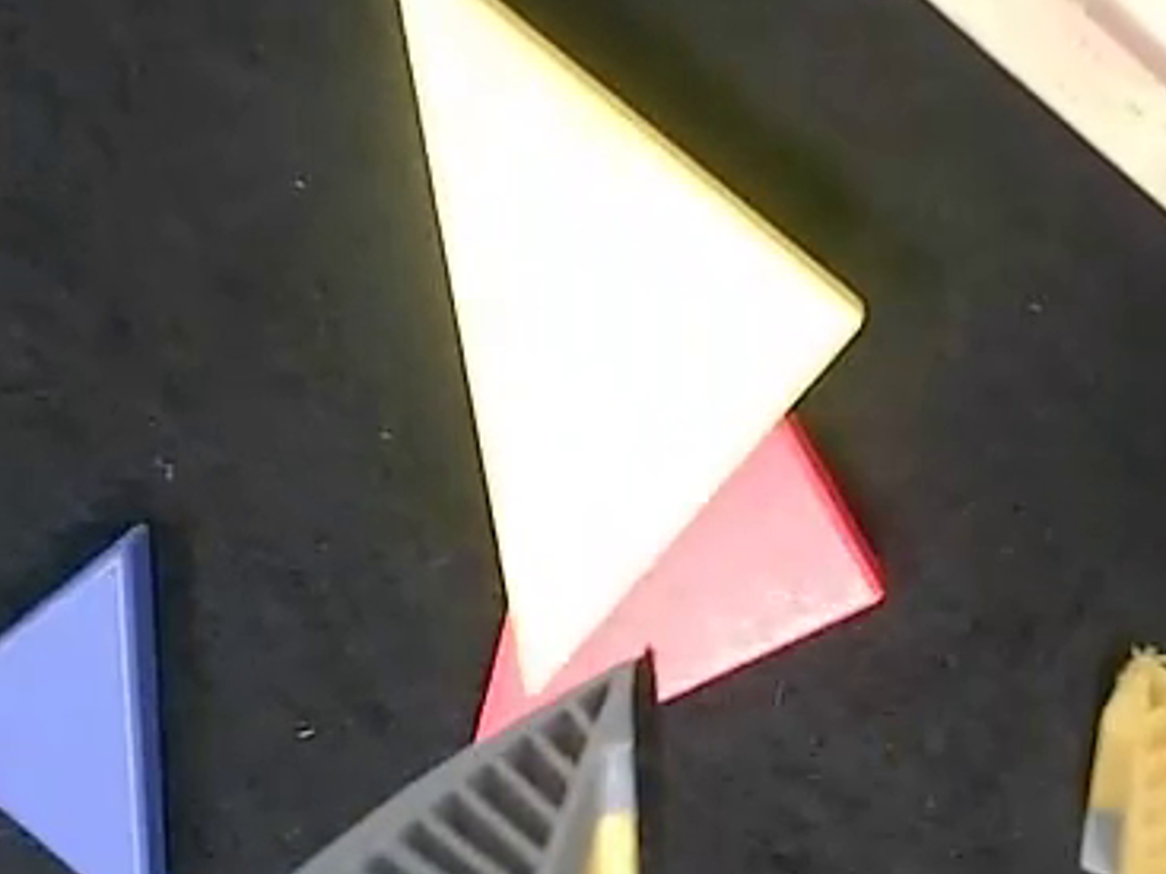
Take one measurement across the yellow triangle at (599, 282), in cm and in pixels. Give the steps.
True size ≈ 4.1 cm
Edge pixels: (458, 309), (795, 247)
Size in the image = √((795 − 458)² + (309 − 247)²) = 343 px
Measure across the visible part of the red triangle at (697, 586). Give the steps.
True size ≈ 5.9 cm
Edge pixels: (483, 709), (839, 506)
Size in the image = √((839 − 483)² + (709 − 506)²) = 410 px
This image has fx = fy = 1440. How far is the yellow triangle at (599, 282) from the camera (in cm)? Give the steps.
Depth = focal length × true size ÷ size in the image = 1440 × 4.1 ÷ 343 = 17.2 cm
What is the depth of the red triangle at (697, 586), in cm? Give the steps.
Depth = focal length × true size ÷ size in the image = 1440 × 5.9 ÷ 410 = 20.7 cm
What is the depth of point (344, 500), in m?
0.197
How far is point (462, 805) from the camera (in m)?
0.107
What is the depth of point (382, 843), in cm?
10.2
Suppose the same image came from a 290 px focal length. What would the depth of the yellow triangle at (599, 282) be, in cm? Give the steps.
Depth = focal length × true size ÷ size in the image = 290 × 4.1 ÷ 343 = 3.5 cm
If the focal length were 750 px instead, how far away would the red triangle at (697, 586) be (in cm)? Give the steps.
Depth = focal length × true size ÷ size in the image = 750 × 5.9 ÷ 410 = 10.8 cm
